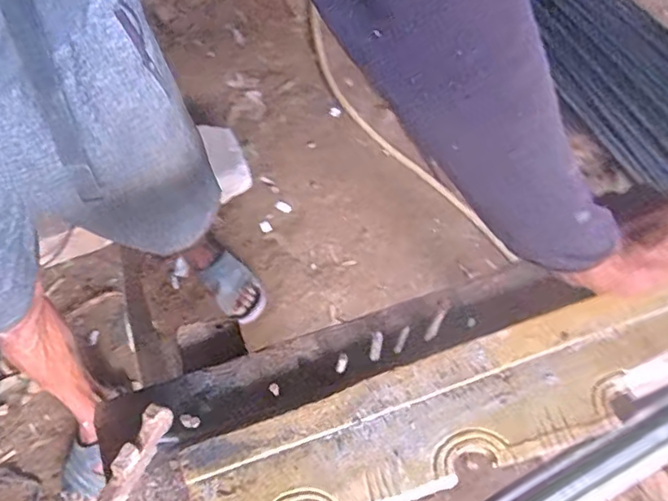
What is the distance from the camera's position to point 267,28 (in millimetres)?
1950

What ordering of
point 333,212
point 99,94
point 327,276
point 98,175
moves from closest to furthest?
point 99,94
point 98,175
point 327,276
point 333,212

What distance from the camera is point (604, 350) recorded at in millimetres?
426

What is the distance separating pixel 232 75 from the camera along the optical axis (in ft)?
5.979

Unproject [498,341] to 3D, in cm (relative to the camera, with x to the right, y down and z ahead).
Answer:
(12.2, 6.9, 42.0)

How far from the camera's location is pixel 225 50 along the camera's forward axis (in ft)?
6.221

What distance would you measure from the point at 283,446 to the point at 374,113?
1.474 metres

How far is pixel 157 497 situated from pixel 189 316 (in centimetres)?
102.1

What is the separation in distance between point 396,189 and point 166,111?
101.0 cm

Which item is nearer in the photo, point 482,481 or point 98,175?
point 98,175

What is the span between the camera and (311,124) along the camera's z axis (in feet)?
5.672

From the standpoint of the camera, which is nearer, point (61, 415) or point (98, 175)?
point (98, 175)

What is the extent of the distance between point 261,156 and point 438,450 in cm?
130.5

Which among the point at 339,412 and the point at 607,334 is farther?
the point at 607,334

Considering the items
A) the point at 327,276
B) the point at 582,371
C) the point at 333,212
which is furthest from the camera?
the point at 333,212

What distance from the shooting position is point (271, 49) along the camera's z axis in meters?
1.920

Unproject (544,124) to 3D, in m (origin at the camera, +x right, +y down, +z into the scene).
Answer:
(0.131, -0.079, 0.356)

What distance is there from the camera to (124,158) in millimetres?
622

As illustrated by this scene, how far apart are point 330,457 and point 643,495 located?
1040 mm

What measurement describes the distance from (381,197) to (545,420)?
1185mm

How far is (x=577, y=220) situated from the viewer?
394 millimetres

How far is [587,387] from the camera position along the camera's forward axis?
412 millimetres

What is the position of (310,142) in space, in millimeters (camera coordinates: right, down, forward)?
(-76, -331, 1681)
